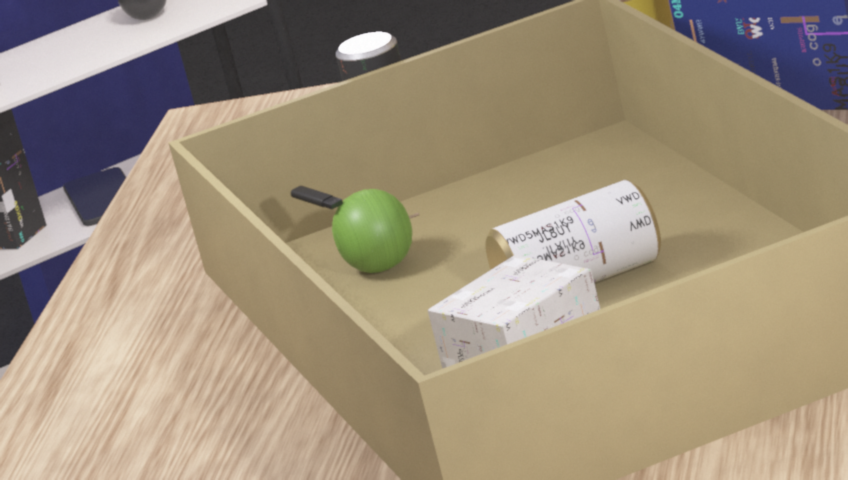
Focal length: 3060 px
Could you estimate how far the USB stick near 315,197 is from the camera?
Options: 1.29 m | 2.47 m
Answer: 2.47 m
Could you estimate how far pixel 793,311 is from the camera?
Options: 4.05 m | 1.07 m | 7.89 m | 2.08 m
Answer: 2.08 m
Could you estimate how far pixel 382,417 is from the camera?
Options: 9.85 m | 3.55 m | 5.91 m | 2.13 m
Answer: 2.13 m
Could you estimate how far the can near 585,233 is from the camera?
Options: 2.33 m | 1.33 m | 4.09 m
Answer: 2.33 m
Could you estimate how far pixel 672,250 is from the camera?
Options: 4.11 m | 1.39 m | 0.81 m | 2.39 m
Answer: 2.39 m
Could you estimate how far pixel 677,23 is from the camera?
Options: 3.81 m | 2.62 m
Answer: 2.62 m
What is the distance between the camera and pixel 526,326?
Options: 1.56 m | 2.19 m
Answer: 2.19 m
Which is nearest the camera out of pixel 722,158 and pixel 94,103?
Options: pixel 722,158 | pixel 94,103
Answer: pixel 722,158
